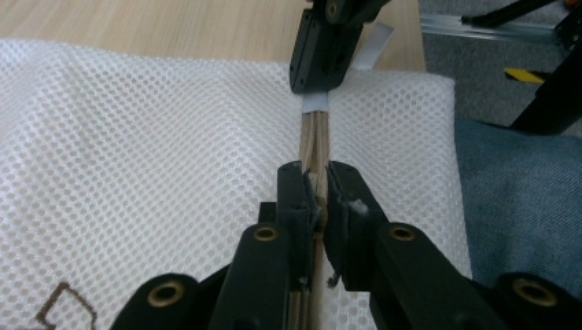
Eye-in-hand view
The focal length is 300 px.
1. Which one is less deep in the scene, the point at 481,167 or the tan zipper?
the tan zipper
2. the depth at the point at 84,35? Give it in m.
0.176 m
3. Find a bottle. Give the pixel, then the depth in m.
I can't tell, because I don't see any bottle.
